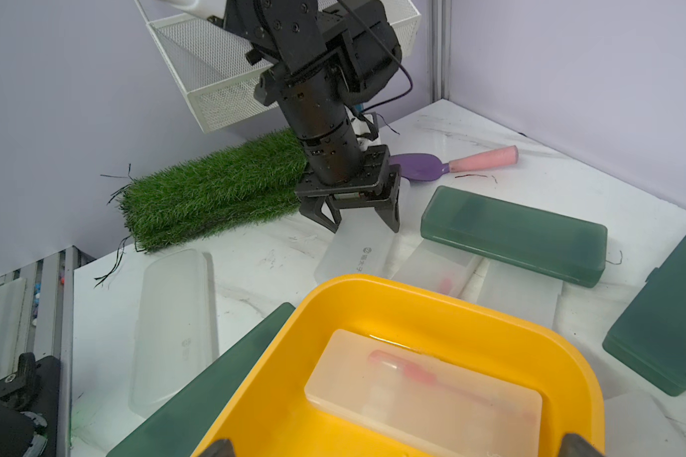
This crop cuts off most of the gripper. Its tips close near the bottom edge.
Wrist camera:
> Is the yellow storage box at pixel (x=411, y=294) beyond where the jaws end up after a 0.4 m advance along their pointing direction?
No
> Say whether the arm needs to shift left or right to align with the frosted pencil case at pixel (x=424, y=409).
Right
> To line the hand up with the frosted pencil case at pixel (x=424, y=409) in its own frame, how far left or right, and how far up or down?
0.025 m to the right, 0.135 m down
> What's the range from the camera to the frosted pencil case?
Around 0.276 m
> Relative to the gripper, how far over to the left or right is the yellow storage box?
0.016 m to the right
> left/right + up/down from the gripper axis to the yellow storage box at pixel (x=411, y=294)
0.016 m to the right, 0.068 m down
